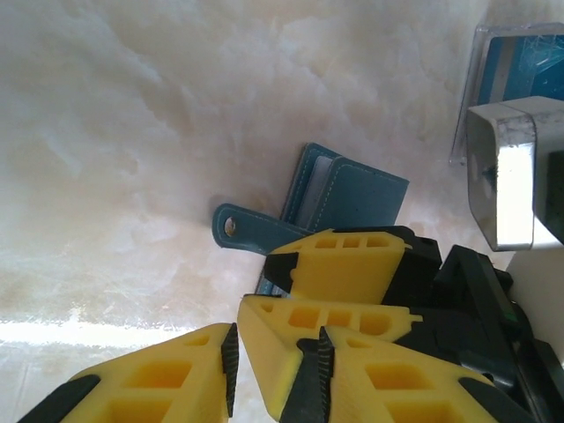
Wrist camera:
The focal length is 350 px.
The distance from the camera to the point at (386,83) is 220 mm.
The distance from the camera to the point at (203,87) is 154 mm.
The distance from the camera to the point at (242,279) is 192 mm.
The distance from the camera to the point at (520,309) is 128 mm.
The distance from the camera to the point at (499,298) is 121 mm.
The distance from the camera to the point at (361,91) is 209 mm.
